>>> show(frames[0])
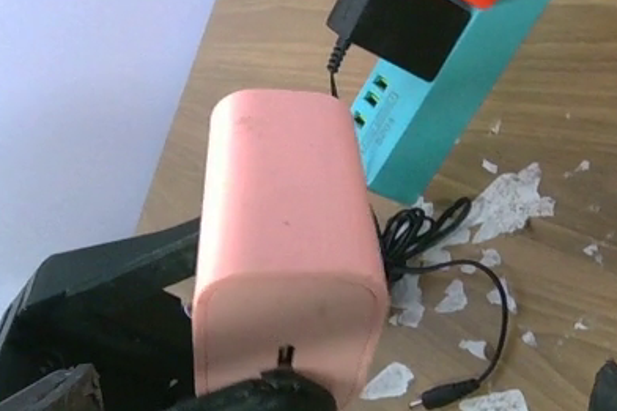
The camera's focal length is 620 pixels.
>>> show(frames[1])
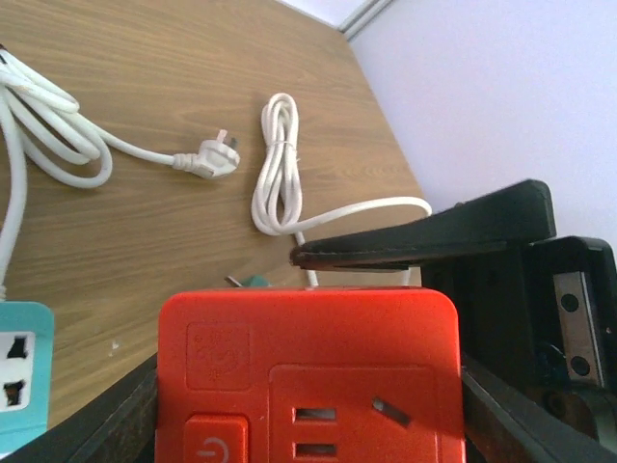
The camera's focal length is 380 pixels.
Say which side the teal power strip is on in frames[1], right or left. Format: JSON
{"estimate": "left"}
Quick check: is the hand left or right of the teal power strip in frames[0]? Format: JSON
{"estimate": "left"}
